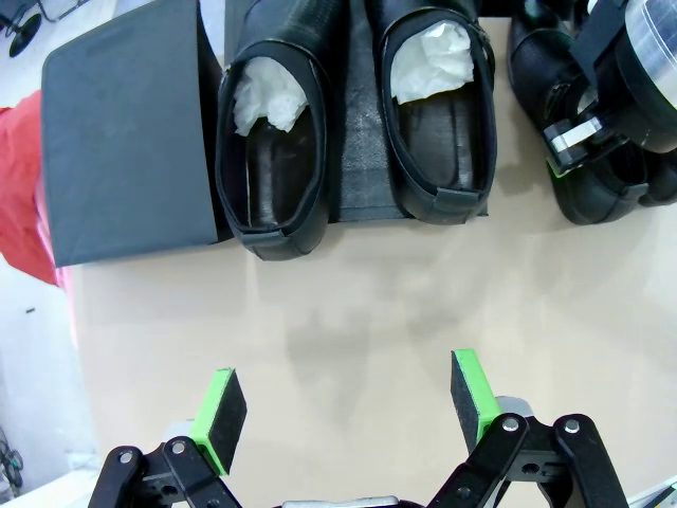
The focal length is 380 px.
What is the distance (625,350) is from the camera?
32.3cm

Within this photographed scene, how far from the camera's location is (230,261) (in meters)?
0.381

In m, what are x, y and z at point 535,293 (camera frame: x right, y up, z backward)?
(0.190, -0.033, -0.343)

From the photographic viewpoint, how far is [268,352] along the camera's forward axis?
14.54 inches

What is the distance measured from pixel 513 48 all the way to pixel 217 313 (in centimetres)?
42.7

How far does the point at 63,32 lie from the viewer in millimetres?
1637

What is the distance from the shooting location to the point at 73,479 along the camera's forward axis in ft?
3.956

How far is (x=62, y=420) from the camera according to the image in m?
1.387

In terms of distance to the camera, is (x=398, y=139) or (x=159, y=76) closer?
(x=398, y=139)

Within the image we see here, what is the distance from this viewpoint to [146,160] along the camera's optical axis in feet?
1.028

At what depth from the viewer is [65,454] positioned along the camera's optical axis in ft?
4.501

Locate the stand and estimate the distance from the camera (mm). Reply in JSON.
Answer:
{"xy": [127, 148], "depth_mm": 313}

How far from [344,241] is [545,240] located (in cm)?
20.2

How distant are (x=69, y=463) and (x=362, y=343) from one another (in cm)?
194.1

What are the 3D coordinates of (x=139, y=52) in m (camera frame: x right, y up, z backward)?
(-0.195, 0.199, -0.295)

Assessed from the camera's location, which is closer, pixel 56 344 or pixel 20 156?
pixel 20 156

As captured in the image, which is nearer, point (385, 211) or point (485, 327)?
point (385, 211)

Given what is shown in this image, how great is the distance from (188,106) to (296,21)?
0.452 feet
